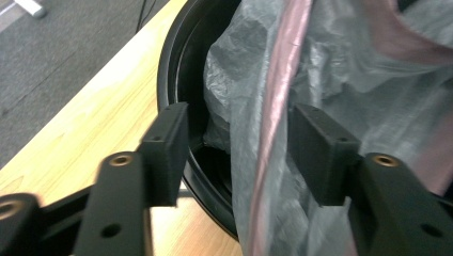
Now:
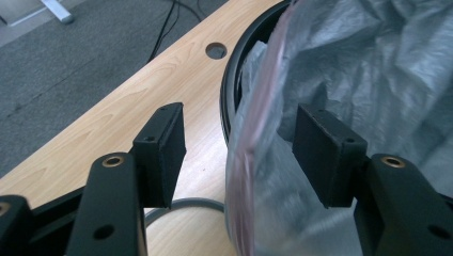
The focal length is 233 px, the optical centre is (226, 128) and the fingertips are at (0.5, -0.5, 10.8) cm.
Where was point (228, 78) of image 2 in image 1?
[161, 73]
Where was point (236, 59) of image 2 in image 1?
[169, 50]
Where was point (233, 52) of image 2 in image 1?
[165, 42]
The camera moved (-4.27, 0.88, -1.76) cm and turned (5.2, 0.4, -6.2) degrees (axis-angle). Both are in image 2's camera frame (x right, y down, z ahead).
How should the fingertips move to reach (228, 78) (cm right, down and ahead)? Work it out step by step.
Same point in image 1: (161, 73)
Lens distortion: small
With the camera's turn undone = (161, 73) rotated by (-5.2, -0.4, 6.2) degrees = (166, 88)
Disparity in x = 166 - 228 = -62 px
Pixels from centre = 166 - 226 = -60 px
Depth = (focal length · move right - pixels from centre · move ahead) / disparity = (233 · (-4.27) - (-60) · (-1.76)) / (-62) = (-994.91 - 105.6) / (-62) = -1100.51 / (-62) = 17.8 cm
Right of the camera = (x - centre x) · depth / focal length = (228 - 226) · 17.8 / 233 = 0.2 cm
Down from the camera = (y - centre y) · depth / focal length = (78 - 128) · 17.8 / 233 = -3.8 cm
From the fingertips = (right, down, depth) - fingertips = (0.2, -3.8, 17.8) - (0.5, -0.5, 10.8) = (-0.3, -3.3, 7.0) cm
Between the fingers? no
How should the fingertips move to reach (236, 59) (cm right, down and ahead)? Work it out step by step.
Same point in image 1: (169, 50)
Lens distortion: small
With the camera's turn undone = (169, 50) rotated by (-5.2, -0.4, 6.2) degrees = (176, 67)
Disparity in x = 176 - 236 = -60 px
Pixels from centre = 176 - 226 = -50 px
Depth = (focal length · move right - pixels from centre · move ahead) / disparity = (233 · (-4.27) - (-50) · (-1.76)) / (-60) = (-994.91 - 88) / (-60) = -1082.91 / (-60) = 18.0 cm
Right of the camera = (x - centre x) · depth / focal length = (236 - 226) · 18.0 / 233 = 0.8 cm
Down from the camera = (y - centre y) · depth / focal length = (59 - 128) · 18.0 / 233 = -5.3 cm
From the fingertips = (right, down, depth) - fingertips = (0.8, -5.3, 18.0) - (0.5, -0.5, 10.8) = (0.3, -4.8, 7.2) cm
Between the fingers? no
